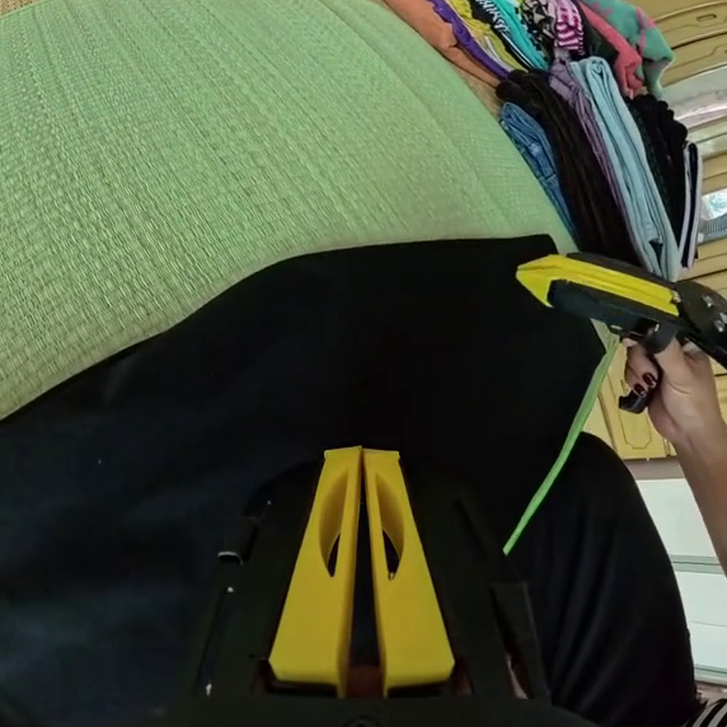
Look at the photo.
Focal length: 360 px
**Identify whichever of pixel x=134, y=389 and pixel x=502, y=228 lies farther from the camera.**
pixel x=502, y=228

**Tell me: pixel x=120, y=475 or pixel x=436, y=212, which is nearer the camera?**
pixel x=120, y=475

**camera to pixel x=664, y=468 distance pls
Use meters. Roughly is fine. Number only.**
1.31

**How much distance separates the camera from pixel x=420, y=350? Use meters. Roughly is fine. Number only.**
0.25

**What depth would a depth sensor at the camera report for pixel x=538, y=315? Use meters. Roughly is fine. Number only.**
0.36

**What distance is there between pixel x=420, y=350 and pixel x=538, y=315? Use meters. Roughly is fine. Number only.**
0.19

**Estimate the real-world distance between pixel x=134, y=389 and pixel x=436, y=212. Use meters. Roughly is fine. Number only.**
0.28

